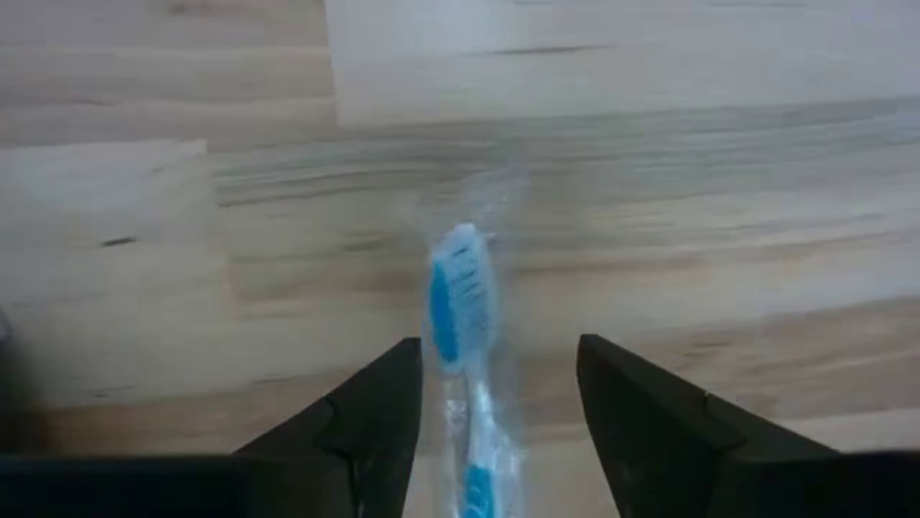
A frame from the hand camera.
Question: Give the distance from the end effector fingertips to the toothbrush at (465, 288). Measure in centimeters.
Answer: 1.6

